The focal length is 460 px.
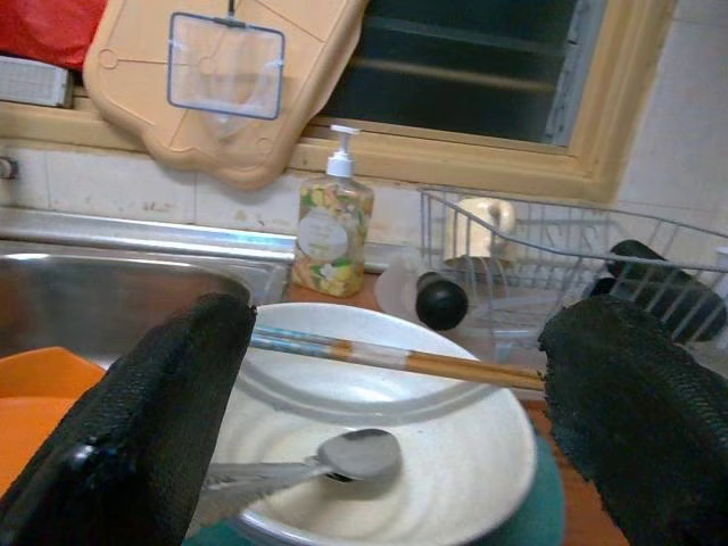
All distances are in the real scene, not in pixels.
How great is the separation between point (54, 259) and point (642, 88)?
763 mm

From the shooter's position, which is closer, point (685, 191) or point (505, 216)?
point (505, 216)

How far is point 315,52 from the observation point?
0.558 meters

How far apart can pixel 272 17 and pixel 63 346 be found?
45.9cm

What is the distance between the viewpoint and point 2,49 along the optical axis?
1.899 feet

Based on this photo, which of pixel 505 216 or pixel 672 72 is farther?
pixel 672 72

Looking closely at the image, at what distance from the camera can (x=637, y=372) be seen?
7.0cm

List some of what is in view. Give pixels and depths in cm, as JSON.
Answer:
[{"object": "metal spoon", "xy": [329, 457], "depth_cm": 22.6}]

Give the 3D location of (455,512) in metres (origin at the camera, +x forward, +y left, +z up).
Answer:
(0.196, -0.040, -0.106)

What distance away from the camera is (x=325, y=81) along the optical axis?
58.0cm

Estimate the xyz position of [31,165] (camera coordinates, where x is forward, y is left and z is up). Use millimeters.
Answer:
(581, 425, 131)

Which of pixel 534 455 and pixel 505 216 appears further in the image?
pixel 505 216

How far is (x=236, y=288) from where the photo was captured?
498 millimetres

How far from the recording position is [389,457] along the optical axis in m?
0.235

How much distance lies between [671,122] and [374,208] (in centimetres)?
41.9

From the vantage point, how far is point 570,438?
0.084m

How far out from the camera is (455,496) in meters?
0.205

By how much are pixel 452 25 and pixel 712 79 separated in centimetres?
35.0
